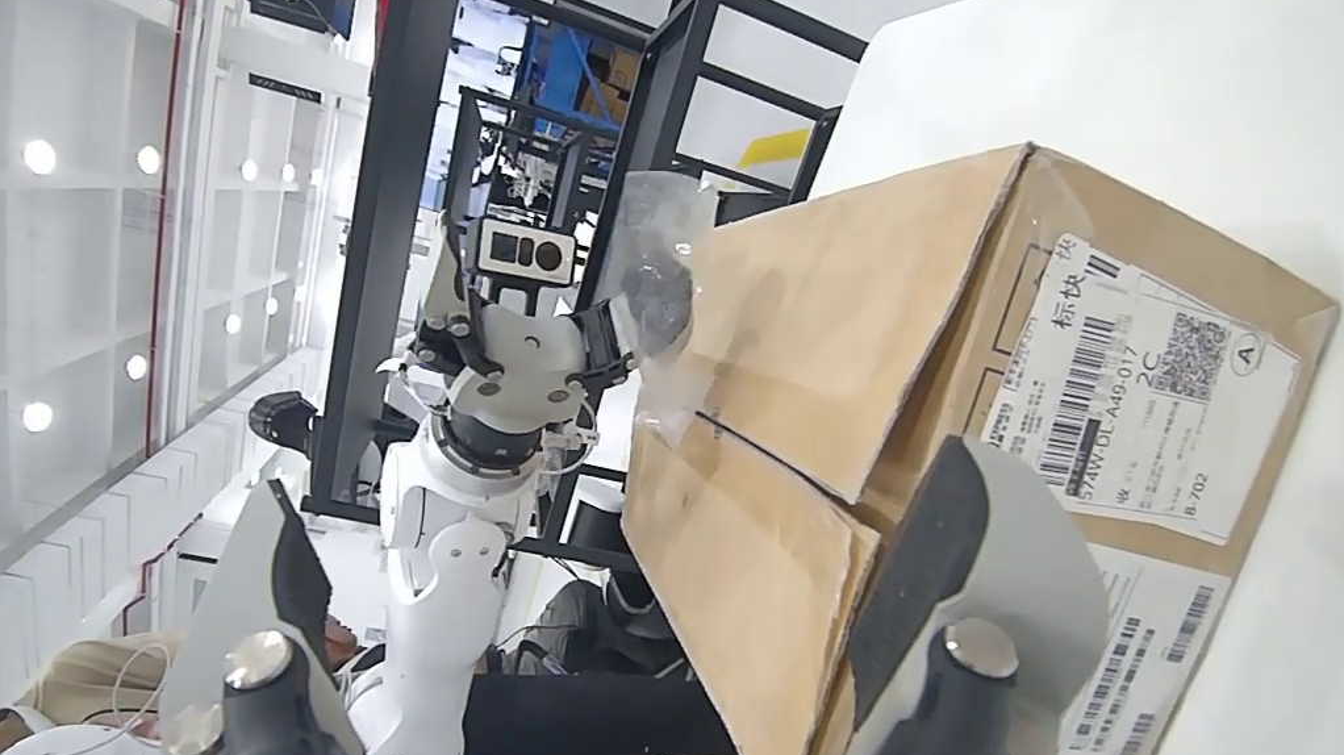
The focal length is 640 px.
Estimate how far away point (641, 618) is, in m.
1.58
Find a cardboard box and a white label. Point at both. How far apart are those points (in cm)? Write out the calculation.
Cardboard box: at (1022, 301), depth ≈ 20.1 cm
White label: at (1139, 399), depth ≈ 21.7 cm
Offset across the image ≈ 6.2 cm
Depth offset = 21.7 - 20.1 = 1.6 cm
Total distance = √(offset across the image² + depth offset²) = √(6.2² + 1.6²) = 6.4 cm
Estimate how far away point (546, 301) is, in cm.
40.4
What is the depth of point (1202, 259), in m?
0.21
